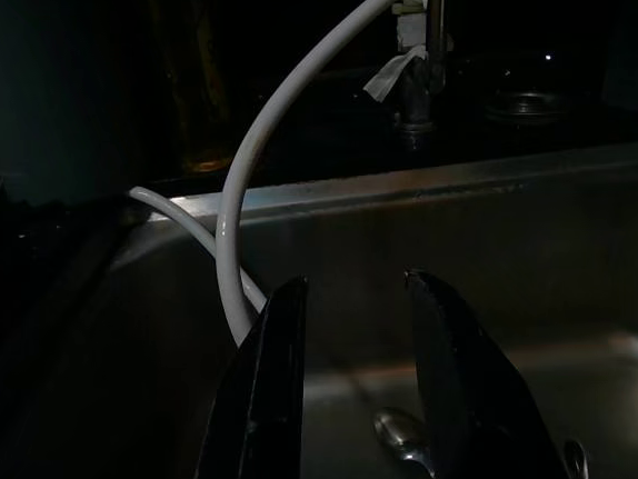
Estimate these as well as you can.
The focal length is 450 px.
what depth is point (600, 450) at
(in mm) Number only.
361
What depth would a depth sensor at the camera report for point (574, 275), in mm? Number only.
391
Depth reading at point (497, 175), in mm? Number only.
362
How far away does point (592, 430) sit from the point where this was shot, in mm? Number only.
372
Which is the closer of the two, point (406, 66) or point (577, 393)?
point (406, 66)
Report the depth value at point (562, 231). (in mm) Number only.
372
